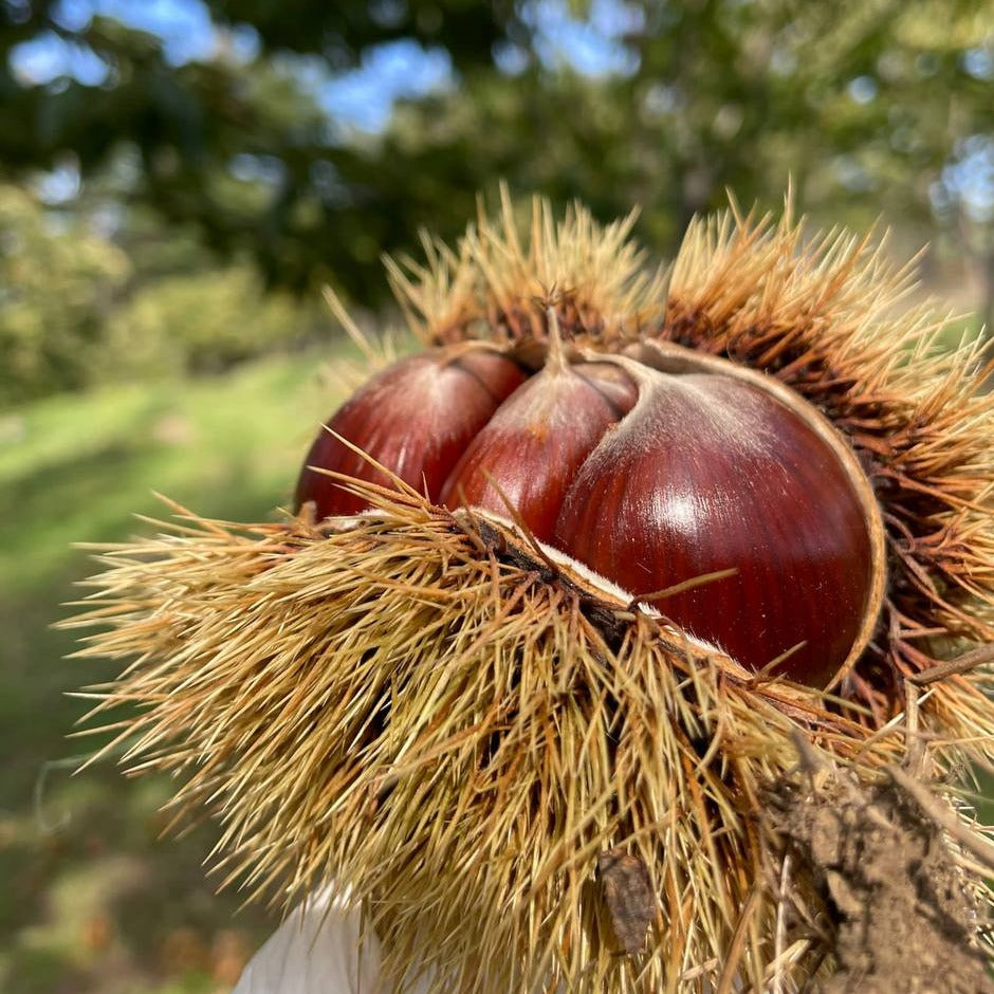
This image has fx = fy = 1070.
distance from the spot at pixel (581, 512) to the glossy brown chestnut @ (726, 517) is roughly 1.3 cm
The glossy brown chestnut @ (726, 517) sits 9.3 cm from the camera.
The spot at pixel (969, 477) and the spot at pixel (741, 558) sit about 3.0 cm from each other.
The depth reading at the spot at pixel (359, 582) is 9.3 cm.
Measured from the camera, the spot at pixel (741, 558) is 9.3 cm away.
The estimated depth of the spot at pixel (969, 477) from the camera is 10.7 cm.
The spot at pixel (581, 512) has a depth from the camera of 9.6 cm.
